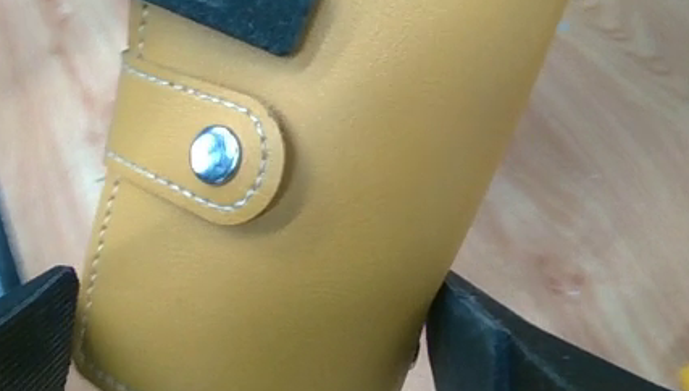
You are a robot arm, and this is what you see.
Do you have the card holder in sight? Yes.
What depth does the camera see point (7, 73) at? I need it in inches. 19.2 in.
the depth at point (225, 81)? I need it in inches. 4.4 in.
